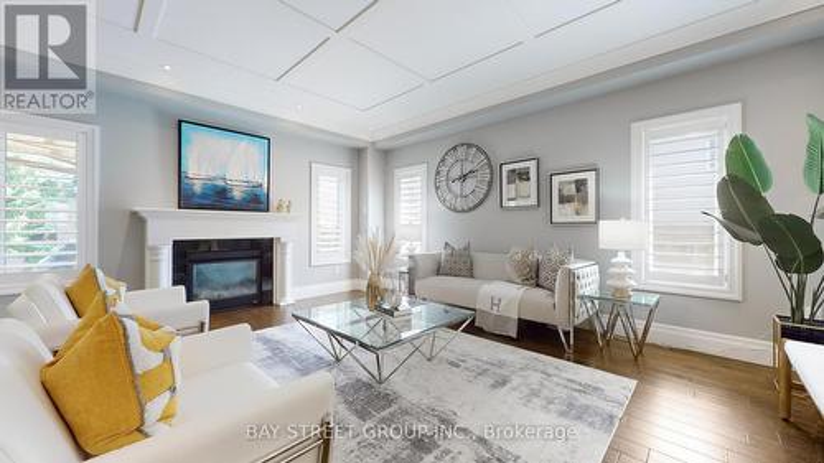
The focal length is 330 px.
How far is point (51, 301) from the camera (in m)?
1.579
